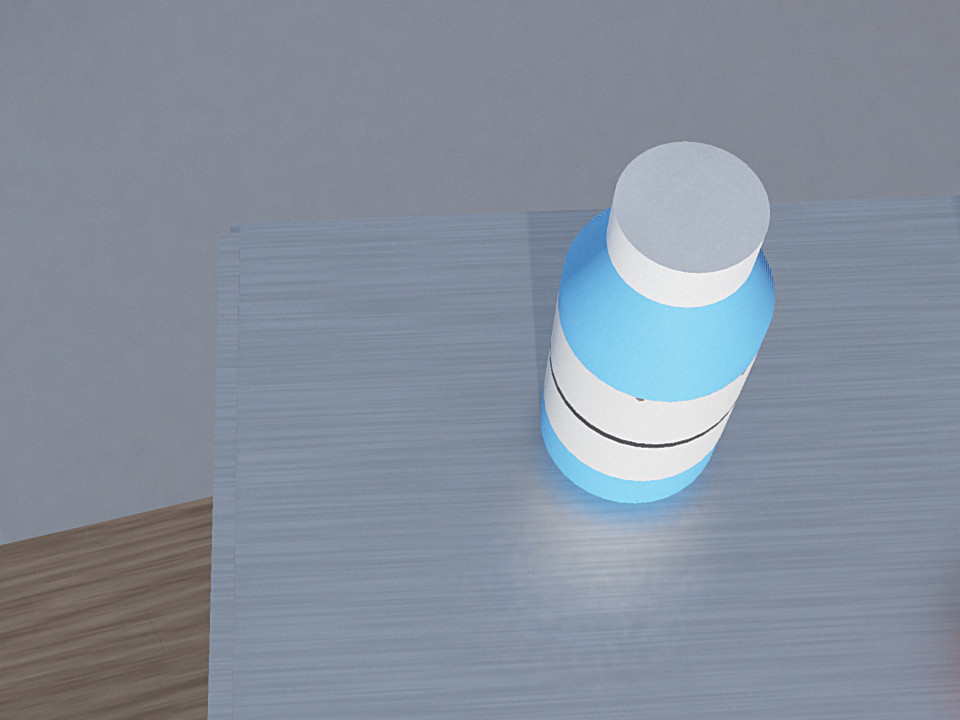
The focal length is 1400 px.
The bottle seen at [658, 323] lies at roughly 27.7cm from the camera.
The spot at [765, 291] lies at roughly 28.8cm from the camera.
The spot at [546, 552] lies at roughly 34.0cm from the camera.
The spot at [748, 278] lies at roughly 27.9cm from the camera.
